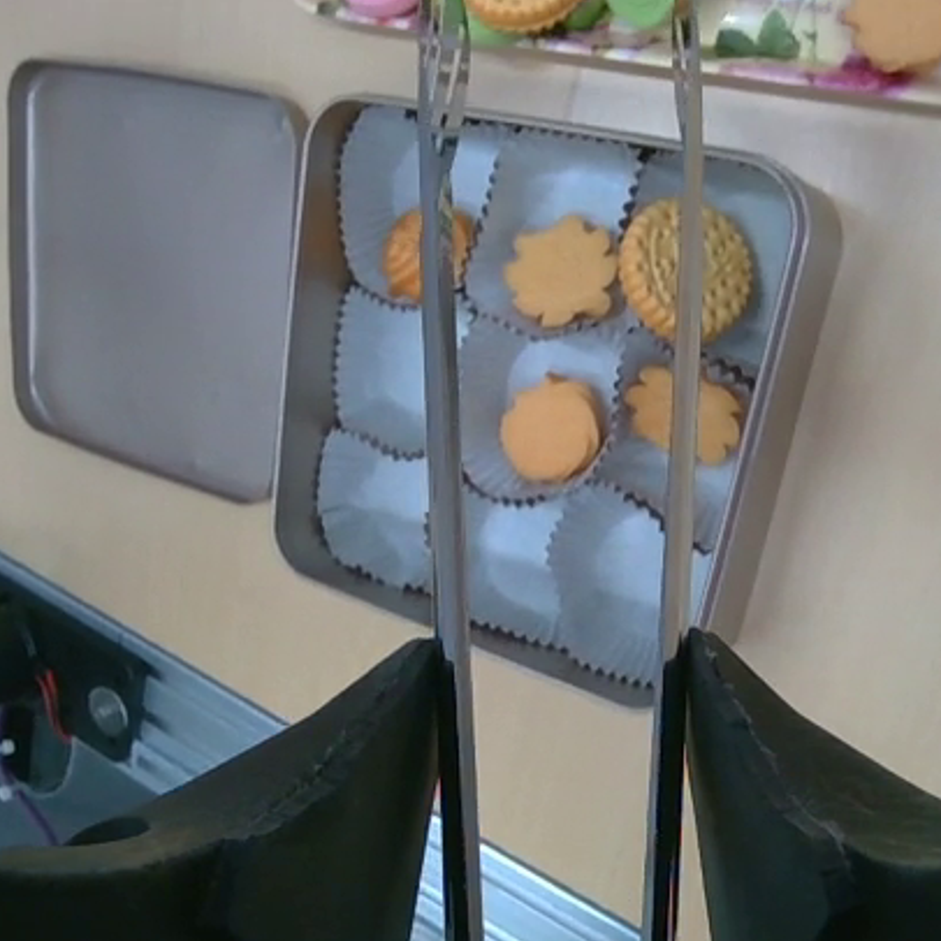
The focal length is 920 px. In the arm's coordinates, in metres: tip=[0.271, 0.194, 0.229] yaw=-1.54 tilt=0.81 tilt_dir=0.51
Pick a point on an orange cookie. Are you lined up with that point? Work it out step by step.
Orange cookie: at (402, 246)
Spot straight below the gripper: (828, 499)
Error right in the picture ≈ -0.159 m
Error up in the picture ≈ 0.096 m
Picture right, in the arm's axes = (cos(yaw), sin(yaw)) = (cos(-1.54), sin(-1.54)) = (0.031, -1.000)
Picture up, in the arm's axes = (-sin(yaw), cos(yaw)) = (1.000, 0.031)
Move = error right * picture right + error up * picture up = -0.159 * (0.031, -1.000) + 0.096 * (1.000, 0.031) = (0.091, 0.162) m
New position = tip + move = (0.271, 0.194) + (0.091, 0.162) = (0.362, 0.356) m
Distance to move = sqrt(0.091^2 + 0.162^2) = 0.186 m
Lined up (within 0.02 m)? 0.186 >= 0.02, so no
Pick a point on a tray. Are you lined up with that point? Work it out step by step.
Tray: at (772, 31)
Spot straight below the gripper: (828, 499)
Error right in the picture ≈ -0.019 m
Error up in the picture ≈ 0.157 m
Picture right, in the arm's axes = (cos(yaw), sin(yaw)) = (cos(-1.54), sin(-1.54)) = (0.031, -1.000)
Picture up, in the arm's axes = (-sin(yaw), cos(yaw)) = (1.000, 0.031)
Move = error right * picture right + error up * picture up = -0.019 * (0.031, -1.000) + 0.157 * (1.000, 0.031) = (0.156, 0.024) m
New position = tip + move = (0.271, 0.194) + (0.156, 0.024) = (0.427, 0.218) m
Distance to move = sqrt(0.156^2 + 0.024^2) = 0.158 m
Lined up (within 0.02 m)? 0.158 >= 0.02, so no
